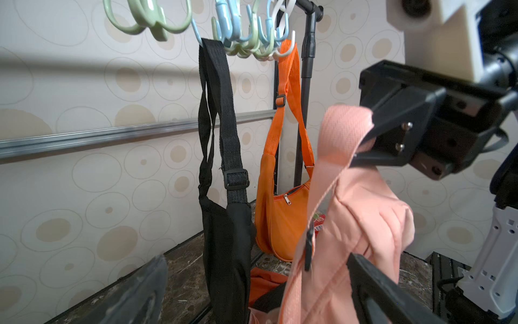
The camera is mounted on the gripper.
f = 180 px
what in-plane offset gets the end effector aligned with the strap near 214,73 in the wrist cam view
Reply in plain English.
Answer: For the TCP to aim directly at the strap near 214,73, the required in-plane correction is 0.052 metres left and 0.078 metres up.
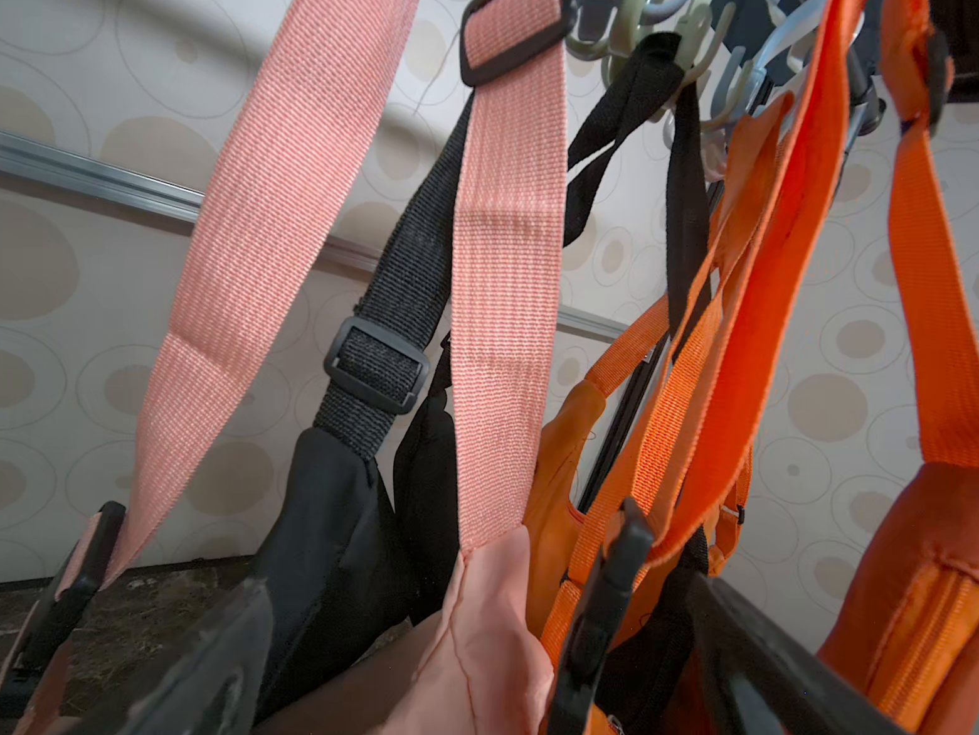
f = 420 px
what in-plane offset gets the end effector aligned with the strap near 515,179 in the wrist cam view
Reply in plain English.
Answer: For the TCP to aim directly at the strap near 515,179, the required in-plane correction is 0.013 metres right and 0.075 metres up.
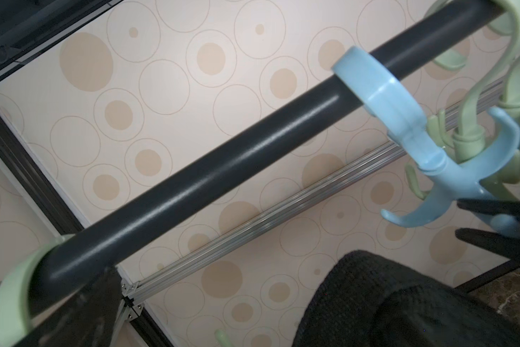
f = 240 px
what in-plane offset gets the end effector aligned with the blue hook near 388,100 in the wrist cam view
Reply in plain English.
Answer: For the TCP to aim directly at the blue hook near 388,100, the required in-plane correction is 0.055 metres right and 0.061 metres up.
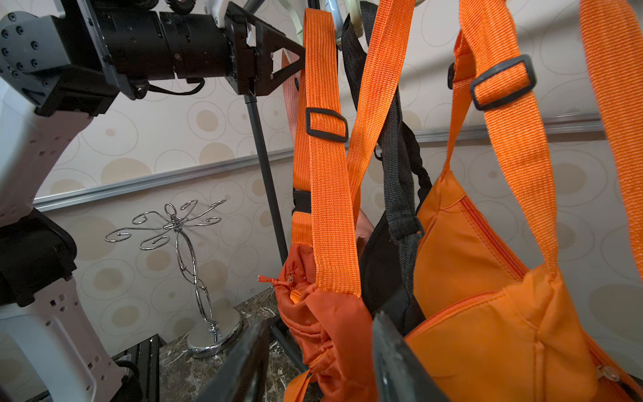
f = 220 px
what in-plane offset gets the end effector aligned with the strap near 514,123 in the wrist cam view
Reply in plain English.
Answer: For the TCP to aim directly at the strap near 514,123, the required in-plane correction is 0.120 metres right and 0.065 metres up.
